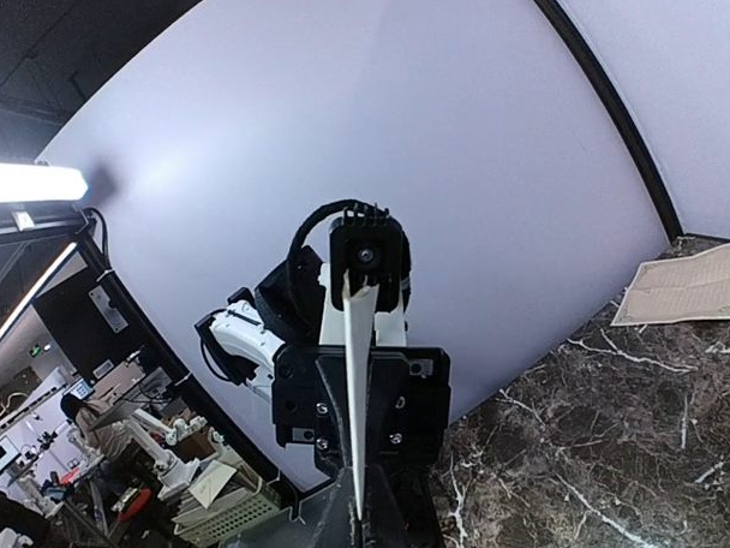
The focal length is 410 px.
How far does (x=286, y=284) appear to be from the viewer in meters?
0.30

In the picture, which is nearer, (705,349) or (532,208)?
(705,349)

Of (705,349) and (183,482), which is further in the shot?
(183,482)

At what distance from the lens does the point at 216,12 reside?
621 millimetres

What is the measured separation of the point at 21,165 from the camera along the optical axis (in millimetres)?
435

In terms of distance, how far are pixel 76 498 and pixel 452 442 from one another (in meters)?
3.60

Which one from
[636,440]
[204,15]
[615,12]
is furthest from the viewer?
[204,15]

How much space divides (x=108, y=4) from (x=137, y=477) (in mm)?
3696

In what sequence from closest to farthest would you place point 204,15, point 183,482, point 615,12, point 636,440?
point 636,440 → point 615,12 → point 204,15 → point 183,482

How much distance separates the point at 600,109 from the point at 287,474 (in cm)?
100.3

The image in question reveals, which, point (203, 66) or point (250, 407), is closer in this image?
point (203, 66)

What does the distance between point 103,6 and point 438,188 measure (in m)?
3.10

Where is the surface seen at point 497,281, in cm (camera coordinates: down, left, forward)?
(1.5, -24.7, 74.0)

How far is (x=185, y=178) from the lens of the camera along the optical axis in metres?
0.68

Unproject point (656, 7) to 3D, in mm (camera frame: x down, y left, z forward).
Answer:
(-419, -463, 443)

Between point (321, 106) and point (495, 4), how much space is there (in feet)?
1.33

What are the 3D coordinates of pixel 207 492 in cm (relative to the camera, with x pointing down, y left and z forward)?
(48.0, 34.6, 77.5)

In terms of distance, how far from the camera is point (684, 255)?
2.114ft

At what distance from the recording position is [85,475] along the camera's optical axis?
2.59 metres

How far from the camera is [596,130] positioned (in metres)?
0.71

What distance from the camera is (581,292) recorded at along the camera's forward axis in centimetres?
75.3

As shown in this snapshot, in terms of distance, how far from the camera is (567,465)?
468 millimetres

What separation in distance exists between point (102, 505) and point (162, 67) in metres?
3.49
